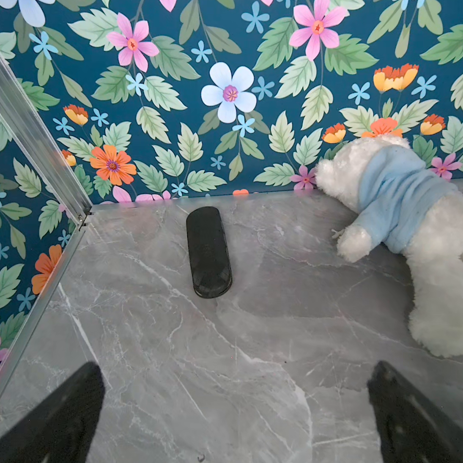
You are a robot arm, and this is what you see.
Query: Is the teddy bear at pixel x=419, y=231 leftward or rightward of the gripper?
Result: Right
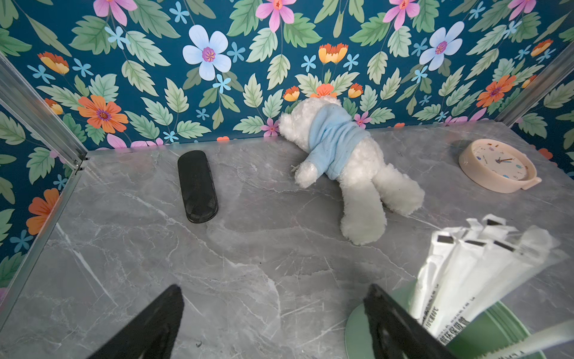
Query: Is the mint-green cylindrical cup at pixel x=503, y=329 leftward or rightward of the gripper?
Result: Right
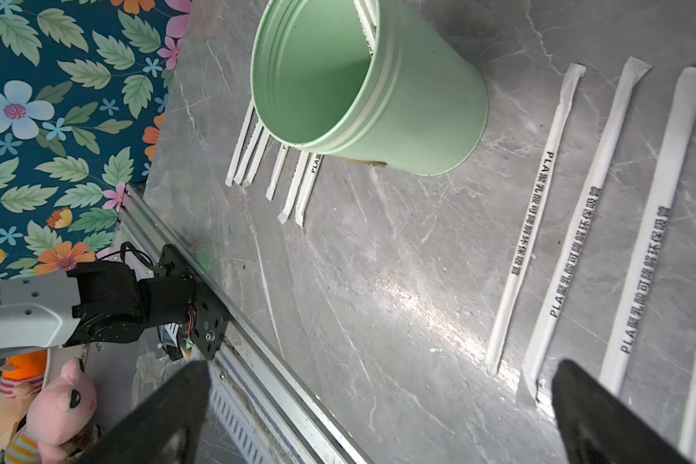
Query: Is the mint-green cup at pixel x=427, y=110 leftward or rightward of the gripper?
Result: Right
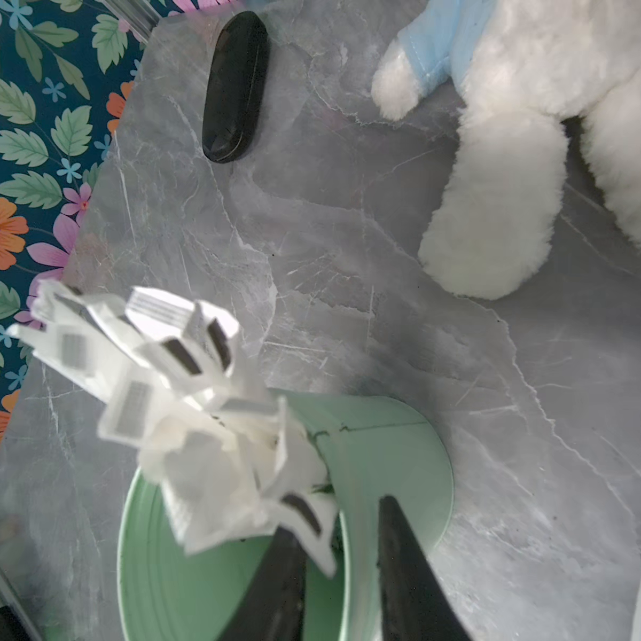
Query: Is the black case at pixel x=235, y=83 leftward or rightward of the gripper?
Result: Left
